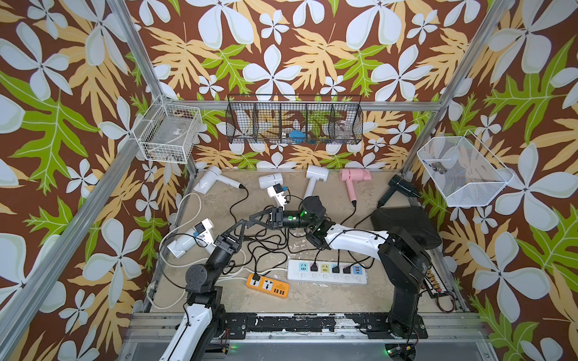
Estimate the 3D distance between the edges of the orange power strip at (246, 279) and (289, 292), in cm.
16.6
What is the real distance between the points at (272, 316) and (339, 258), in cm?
31.7
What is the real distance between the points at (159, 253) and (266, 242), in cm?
45.3
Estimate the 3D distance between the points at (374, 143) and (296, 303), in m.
0.843
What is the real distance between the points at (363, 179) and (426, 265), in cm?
69.4
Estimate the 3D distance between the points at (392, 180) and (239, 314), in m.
0.923
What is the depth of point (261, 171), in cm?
126.4
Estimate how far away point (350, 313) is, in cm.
79.0
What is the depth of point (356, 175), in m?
1.153
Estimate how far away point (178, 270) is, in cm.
88.4
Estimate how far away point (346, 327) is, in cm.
77.0
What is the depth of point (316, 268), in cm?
85.1
